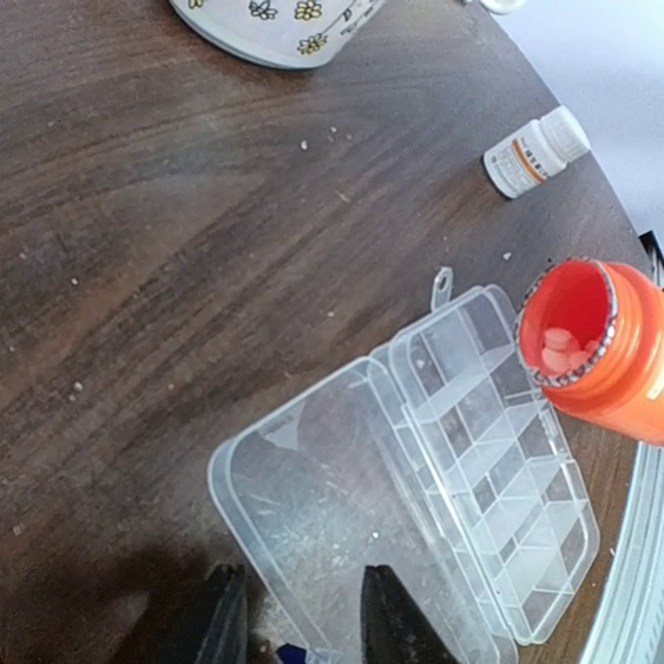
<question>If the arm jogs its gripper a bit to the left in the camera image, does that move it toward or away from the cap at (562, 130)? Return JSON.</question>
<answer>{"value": "away from"}</answer>
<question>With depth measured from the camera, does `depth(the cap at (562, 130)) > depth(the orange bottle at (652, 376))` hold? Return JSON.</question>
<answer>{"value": "yes"}</answer>
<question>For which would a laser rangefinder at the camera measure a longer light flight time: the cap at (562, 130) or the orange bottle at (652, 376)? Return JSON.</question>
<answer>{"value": "the cap"}</answer>
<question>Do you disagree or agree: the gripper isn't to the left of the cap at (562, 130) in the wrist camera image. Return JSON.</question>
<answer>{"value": "disagree"}</answer>
